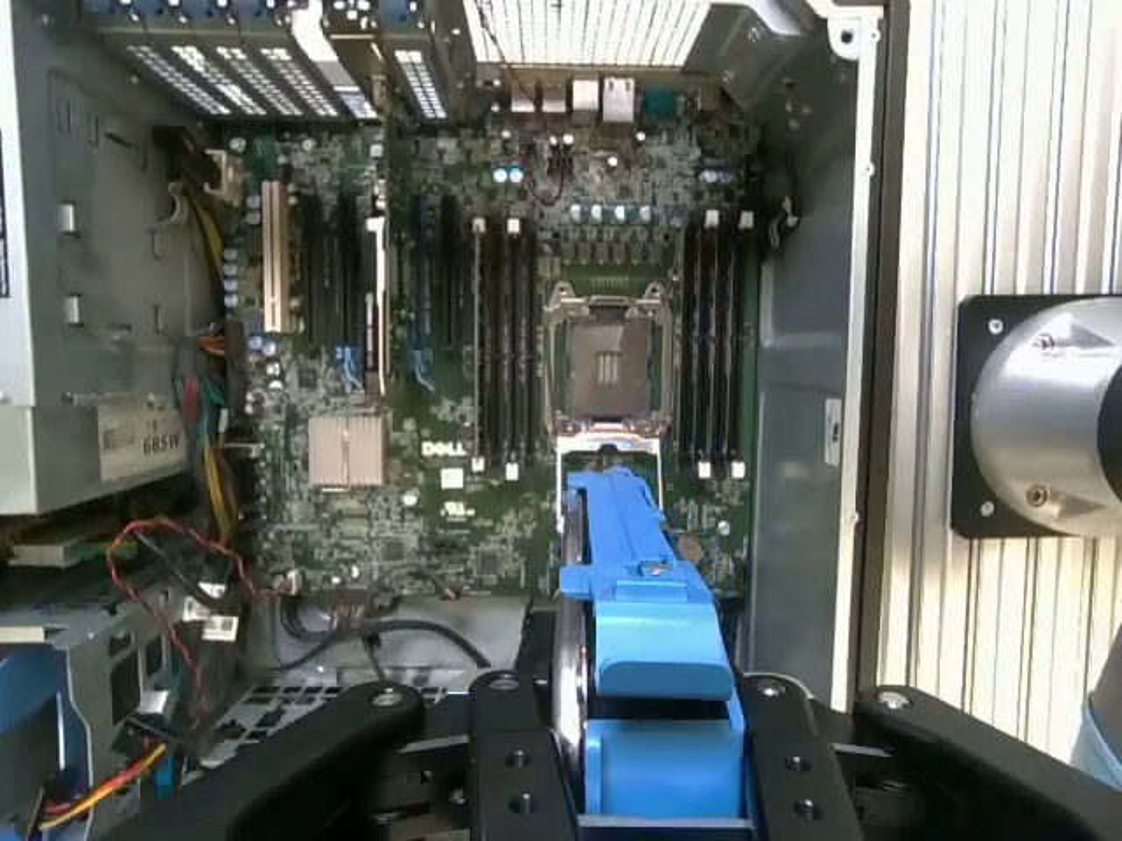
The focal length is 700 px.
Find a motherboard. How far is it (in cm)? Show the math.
Position in the image: (493, 307)
Edges: (490, 121), (490, 593)
Span in pixels = 593 - 121 = 472 px
True span ≈ 29.0 cm
Depth = focal length · true span / span in pixels = 700 · 29.0 / 472 = 43.0 cm
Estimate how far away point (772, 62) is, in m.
0.312
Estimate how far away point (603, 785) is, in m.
0.099
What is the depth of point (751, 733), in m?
0.100
